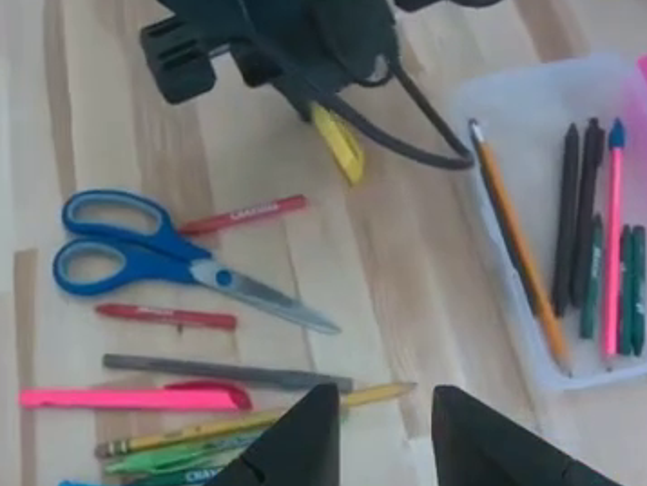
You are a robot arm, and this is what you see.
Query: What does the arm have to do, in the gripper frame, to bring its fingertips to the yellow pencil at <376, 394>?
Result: 1.6 centimeters right, 11.7 centimeters down, 21.7 centimeters forward
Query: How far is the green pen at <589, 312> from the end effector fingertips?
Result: roughly 30.0 centimeters
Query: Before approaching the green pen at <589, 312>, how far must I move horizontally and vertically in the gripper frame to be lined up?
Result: 15.1 centimeters right, 7.7 centimeters down
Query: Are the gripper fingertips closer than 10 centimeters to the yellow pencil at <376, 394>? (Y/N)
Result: N
